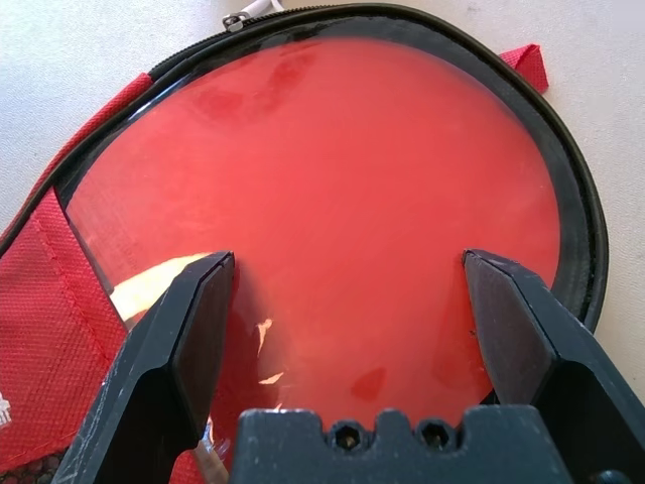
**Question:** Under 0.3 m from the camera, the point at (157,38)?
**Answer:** yes

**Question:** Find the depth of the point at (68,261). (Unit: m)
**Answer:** 0.122 m

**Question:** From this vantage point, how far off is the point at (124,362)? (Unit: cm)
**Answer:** 7.3 cm

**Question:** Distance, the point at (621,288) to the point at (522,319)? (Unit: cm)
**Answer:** 5.4 cm

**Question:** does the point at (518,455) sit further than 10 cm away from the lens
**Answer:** no

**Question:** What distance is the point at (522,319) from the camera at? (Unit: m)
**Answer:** 0.086 m

